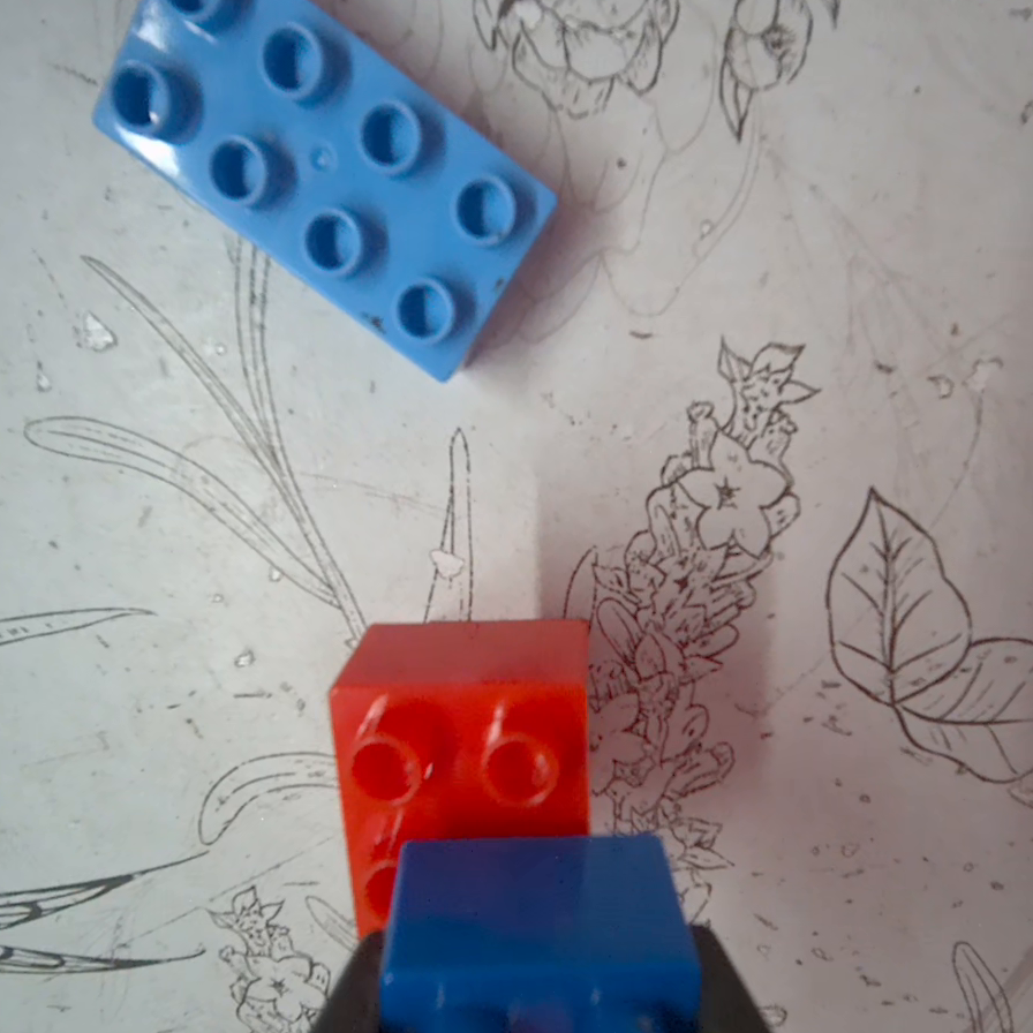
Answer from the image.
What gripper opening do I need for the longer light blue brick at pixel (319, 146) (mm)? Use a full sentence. Measured across, the longer light blue brick at pixel (319, 146) comes to 32mm.
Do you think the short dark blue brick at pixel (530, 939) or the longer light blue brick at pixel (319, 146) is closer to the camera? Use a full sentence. Comparing how far the short dark blue brick at pixel (530, 939) and the longer light blue brick at pixel (319, 146) are from the camera, the nearer is the short dark blue brick.
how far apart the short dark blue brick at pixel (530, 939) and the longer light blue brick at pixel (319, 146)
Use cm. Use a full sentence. The straight-line distance between the short dark blue brick at pixel (530, 939) and the longer light blue brick at pixel (319, 146) is 10.3cm.
